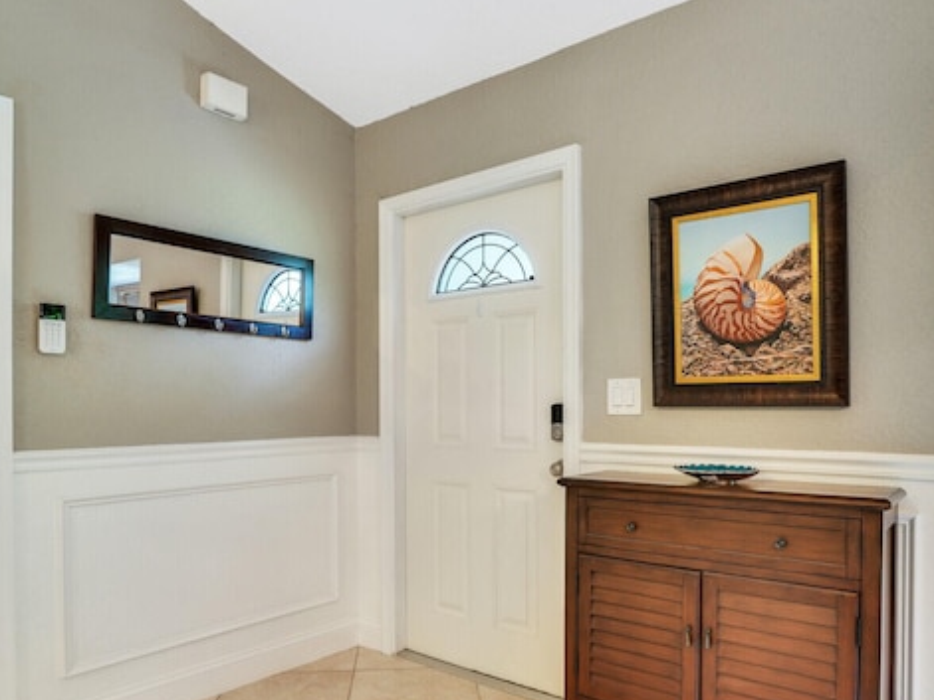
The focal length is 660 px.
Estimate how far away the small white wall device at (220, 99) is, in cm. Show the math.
Endpoints: (198, 87), (248, 105)
True size ≈ 20.3 cm
Size in the image = sqrt((248 - 198)^2 + (105 - 87)^2) = 53 px
Distance = focal length * true size / size in the image = 660 * 20.3 / 53 = 252.8 cm
